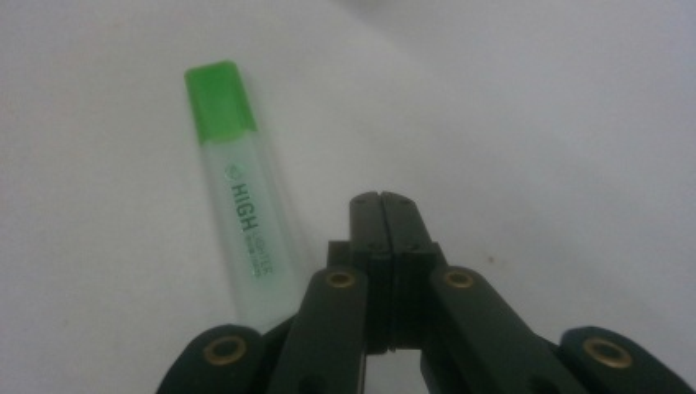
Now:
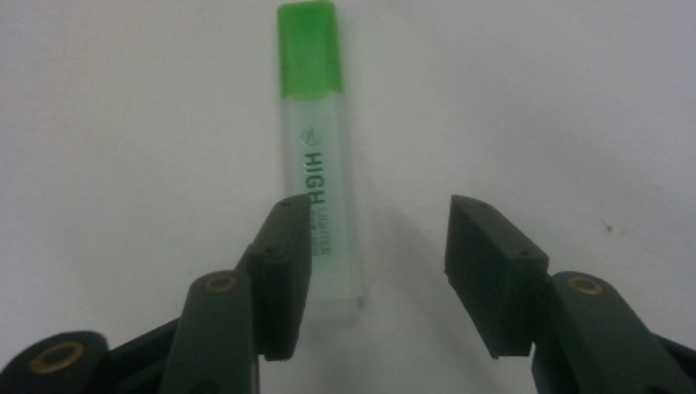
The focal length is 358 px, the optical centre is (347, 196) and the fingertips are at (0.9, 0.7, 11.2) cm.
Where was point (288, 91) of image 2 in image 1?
[205, 137]
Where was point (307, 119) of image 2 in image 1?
[228, 157]
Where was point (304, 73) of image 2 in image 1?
[218, 118]
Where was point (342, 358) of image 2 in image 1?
out of view
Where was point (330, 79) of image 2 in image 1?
[244, 121]
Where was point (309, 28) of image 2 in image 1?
[220, 80]
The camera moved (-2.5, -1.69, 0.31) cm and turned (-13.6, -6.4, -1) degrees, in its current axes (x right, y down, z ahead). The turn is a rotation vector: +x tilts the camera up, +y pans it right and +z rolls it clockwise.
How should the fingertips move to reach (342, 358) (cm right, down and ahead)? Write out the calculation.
Same point in image 1: out of view, so can't triangulate
Estimated depth ~ 13.3 cm
Right of the camera = (x - centre x) * depth / focal length = (342 - 347) * 13.3 / 358 = -0.2 cm
Down from the camera = (y - centre y) * depth / focal length = (358 - 196) * 13.3 / 358 = 6.0 cm
From the fingertips = (right, down, depth) - fingertips = (-0.2, 6.0, 13.3) - (0.9, 0.7, 11.2) = (-1.1, 5.3, 2.1) cm
Between the fingers? no
